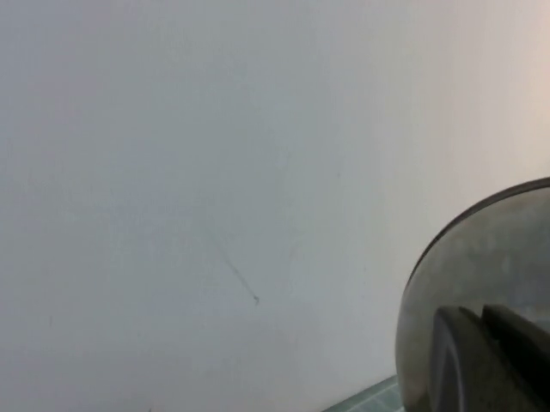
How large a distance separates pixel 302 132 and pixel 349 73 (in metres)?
0.078

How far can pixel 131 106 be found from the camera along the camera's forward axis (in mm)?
378

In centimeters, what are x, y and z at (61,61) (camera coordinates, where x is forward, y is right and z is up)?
(33.8, -13.6, 9.8)

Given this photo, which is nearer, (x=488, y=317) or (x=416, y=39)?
(x=488, y=317)

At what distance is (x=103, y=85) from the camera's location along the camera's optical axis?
0.361 m

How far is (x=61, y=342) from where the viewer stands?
391 mm

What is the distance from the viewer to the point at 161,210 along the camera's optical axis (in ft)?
1.373

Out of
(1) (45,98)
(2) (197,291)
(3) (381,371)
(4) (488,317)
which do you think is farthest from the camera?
(3) (381,371)

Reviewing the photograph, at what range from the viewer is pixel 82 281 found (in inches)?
15.27

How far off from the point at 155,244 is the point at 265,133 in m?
0.138

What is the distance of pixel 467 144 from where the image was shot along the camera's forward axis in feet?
2.288

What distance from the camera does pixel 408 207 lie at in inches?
25.60

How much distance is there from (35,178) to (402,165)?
0.411m

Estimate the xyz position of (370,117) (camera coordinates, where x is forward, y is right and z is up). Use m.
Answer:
(0.550, 0.105, 0.102)

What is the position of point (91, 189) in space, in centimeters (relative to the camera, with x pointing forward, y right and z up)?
(37.6, -13.0, 1.7)

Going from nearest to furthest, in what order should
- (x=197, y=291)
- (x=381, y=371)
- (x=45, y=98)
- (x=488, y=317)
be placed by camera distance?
(x=488, y=317), (x=45, y=98), (x=197, y=291), (x=381, y=371)

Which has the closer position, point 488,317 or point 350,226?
point 488,317

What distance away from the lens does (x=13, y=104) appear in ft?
1.066

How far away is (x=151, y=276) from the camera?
431 millimetres

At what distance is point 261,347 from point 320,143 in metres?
0.222

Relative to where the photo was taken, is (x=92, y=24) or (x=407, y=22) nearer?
(x=92, y=24)

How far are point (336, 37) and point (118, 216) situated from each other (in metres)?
0.258

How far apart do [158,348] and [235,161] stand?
18.1 cm
